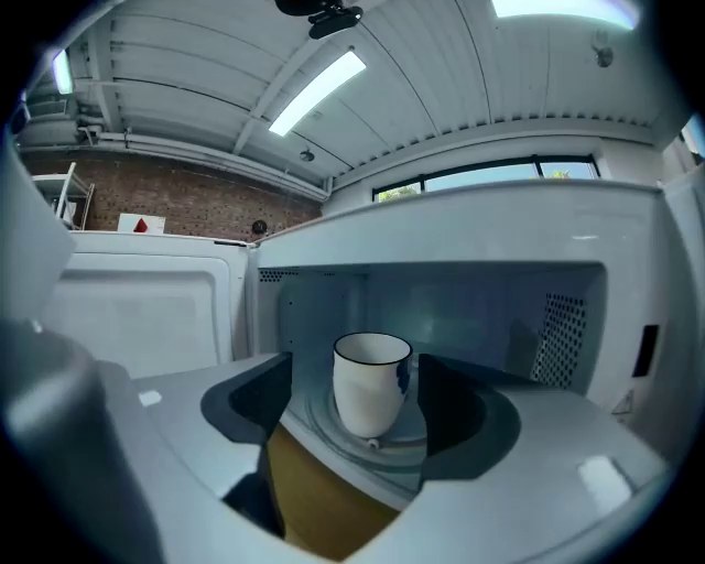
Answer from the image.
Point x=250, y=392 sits 2.0 in from the camera.
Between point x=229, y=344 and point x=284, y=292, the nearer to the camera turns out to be point x=229, y=344.
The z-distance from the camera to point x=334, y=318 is 12.7 in.
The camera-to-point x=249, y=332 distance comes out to 7.3 in.
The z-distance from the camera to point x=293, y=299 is 9.6 in.
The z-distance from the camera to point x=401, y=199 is 3.5 in.
